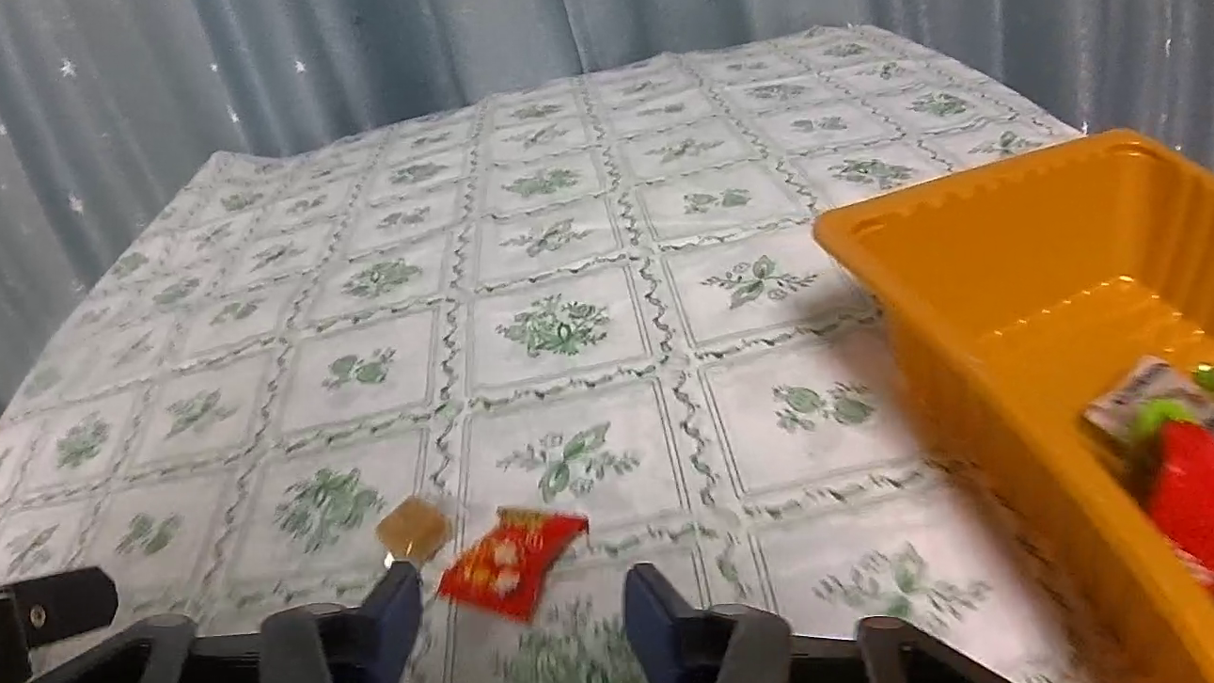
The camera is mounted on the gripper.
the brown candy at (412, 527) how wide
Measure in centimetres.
Just about 2.5 centimetres.
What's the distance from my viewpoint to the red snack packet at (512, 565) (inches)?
8.9 inches or so.
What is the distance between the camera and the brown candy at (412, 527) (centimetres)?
I'd estimate 25.3 centimetres.
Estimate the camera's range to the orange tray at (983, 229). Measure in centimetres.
Roughly 23.2 centimetres from the viewpoint.
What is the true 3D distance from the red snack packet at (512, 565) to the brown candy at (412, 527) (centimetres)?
About 4.6 centimetres.
